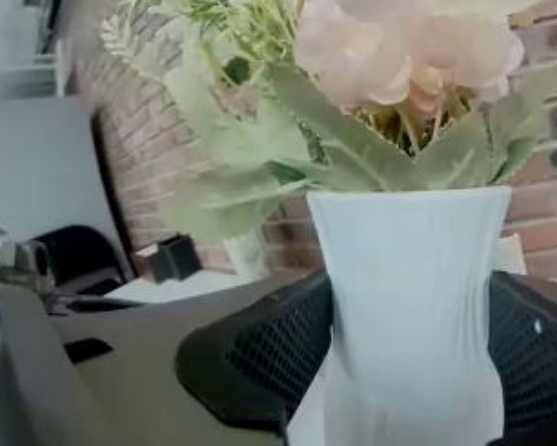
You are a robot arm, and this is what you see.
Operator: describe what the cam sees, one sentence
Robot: A gripper's black textured fingers are around a white vase of pale pink flowers and green leaves, with a brick wall and a black chair in the background.
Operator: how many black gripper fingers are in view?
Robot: Two
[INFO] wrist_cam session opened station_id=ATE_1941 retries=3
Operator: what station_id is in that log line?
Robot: ATE_1941
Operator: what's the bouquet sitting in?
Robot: The bouquet is in the white vase.
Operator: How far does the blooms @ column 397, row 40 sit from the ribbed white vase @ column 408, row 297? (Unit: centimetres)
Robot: My estimate is 7.9 cm.
